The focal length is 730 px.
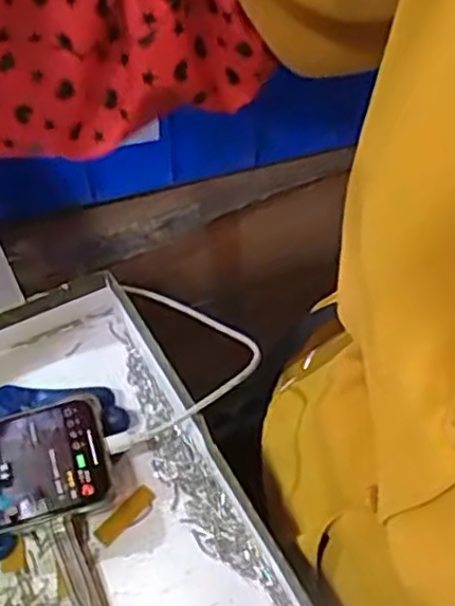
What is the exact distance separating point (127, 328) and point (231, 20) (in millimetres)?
235

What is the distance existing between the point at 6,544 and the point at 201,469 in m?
0.127

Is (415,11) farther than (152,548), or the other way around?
(152,548)

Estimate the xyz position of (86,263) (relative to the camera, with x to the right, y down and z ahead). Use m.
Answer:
(-0.181, -0.050, 0.934)

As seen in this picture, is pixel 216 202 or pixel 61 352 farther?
pixel 216 202

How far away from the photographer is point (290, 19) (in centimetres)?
33.3

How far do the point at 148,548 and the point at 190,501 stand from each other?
3.9 cm

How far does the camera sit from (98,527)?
1.356 feet

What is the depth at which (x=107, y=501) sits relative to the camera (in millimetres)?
403

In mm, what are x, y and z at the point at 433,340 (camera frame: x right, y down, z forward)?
(67, 13, 252)

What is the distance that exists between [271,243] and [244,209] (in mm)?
102

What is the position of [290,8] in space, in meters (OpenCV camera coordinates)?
(0.024, -0.120, 0.328)

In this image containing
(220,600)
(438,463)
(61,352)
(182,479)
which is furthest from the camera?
(61,352)

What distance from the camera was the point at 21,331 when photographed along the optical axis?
1.650 feet

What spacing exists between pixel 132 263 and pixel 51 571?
2.008 ft

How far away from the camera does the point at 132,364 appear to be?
49.6 cm

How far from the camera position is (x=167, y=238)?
0.974 m

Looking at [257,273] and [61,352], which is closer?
[61,352]

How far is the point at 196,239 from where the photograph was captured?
3.314 feet

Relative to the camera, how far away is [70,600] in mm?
386

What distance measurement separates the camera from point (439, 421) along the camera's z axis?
25.2cm

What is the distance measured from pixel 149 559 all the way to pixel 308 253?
807mm

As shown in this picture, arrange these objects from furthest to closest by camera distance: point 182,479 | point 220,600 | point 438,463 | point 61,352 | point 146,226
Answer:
point 146,226
point 61,352
point 182,479
point 220,600
point 438,463
